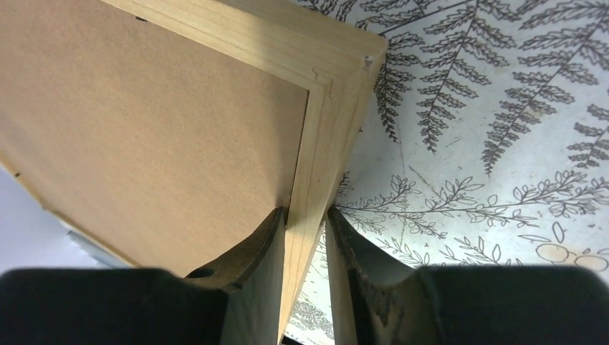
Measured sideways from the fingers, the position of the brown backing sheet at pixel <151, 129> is 8.0 cm left.
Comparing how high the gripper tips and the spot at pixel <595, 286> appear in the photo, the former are higher.
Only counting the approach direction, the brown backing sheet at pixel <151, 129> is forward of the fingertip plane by 3.8 cm.
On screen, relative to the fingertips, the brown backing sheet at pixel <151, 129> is higher.
